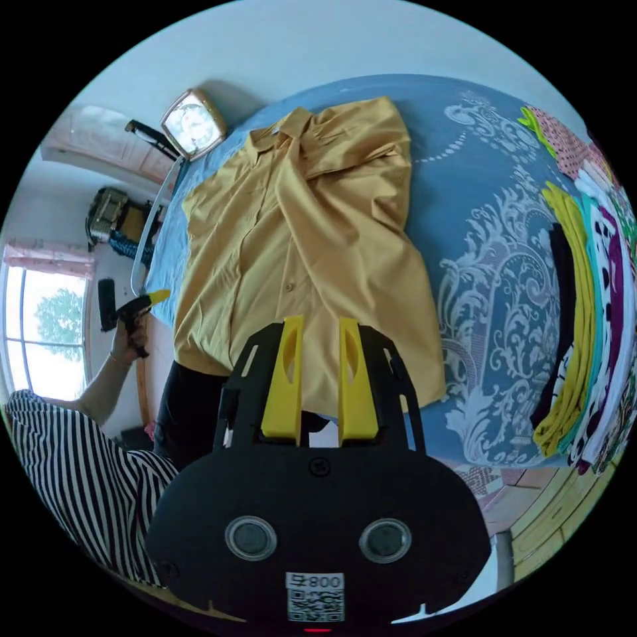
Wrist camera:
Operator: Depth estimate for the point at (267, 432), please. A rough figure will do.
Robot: The camera is 6 cm from the point at (267, 432).
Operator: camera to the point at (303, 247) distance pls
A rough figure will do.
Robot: 24 cm or so.
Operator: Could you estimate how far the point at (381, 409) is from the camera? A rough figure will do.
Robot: About 7 cm from the camera.
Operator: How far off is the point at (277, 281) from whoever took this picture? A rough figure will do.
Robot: About 27 cm.
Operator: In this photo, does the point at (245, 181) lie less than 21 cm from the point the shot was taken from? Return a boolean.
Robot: false
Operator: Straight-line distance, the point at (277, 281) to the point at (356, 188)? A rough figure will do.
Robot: It comes to 18 cm.
